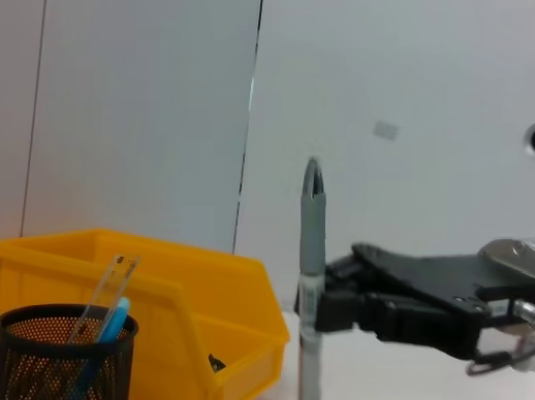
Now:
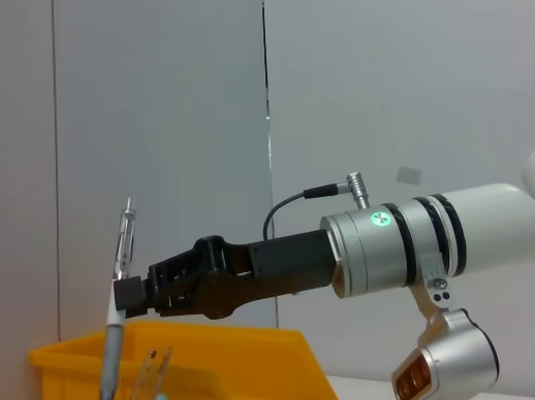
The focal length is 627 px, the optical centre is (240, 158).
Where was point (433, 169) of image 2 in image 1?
[411, 128]
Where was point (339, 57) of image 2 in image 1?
[338, 0]
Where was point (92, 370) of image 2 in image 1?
[53, 267]
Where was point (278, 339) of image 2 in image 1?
[239, 265]
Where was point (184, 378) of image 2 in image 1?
[146, 287]
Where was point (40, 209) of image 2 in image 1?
[18, 101]
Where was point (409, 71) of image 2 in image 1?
[406, 26]
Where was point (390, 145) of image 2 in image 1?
[374, 98]
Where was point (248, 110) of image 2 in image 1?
[238, 40]
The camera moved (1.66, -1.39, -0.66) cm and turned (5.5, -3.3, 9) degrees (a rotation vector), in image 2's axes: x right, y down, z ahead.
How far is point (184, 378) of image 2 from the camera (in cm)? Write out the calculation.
Match in image 1: (146, 287)
Lens distortion: small
With the camera's turn undone = (146, 287) rotated by (-5.5, 3.3, -9) degrees = (207, 361)
Parallax in x = 207 - 184 = 23 px
Pixels from centre = 207 - 240 = -33 px
Depth = (focal length × move right - pixels from centre × move ahead) / parallax = (627 × 1.66 - (-33) × (-0.66)) / 23 = (1040.82 - 21.78) / 23 = 1019.04 / 23 = 44.3 cm
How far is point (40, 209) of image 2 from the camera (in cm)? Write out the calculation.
Match in image 1: (18, 101)
Lens distortion: small
With the camera's turn undone = (18, 101) rotated by (-5.5, 3.3, -9) degrees = (57, 193)
Parallax in x = 57 - 40 = 17 px
Pixels from centre = 57 - 240 = -183 px
Depth = (focal length × move right - pixels from centre × move ahead) / parallax = (627 × 1.66 - (-183) × (-0.66)) / 17 = (1040.82 - 120.78) / 17 = 920.04 / 17 = 54.1 cm
